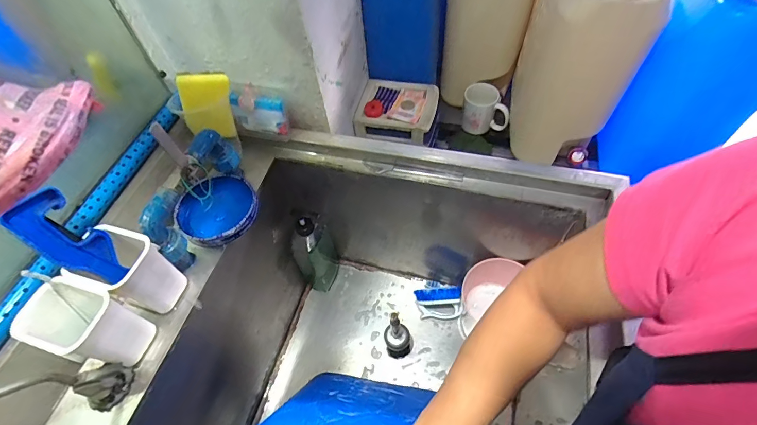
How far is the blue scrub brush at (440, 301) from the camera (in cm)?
86.1
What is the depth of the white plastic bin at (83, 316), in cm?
44.3
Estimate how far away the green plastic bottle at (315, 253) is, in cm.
84.3
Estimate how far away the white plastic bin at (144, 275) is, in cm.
47.9
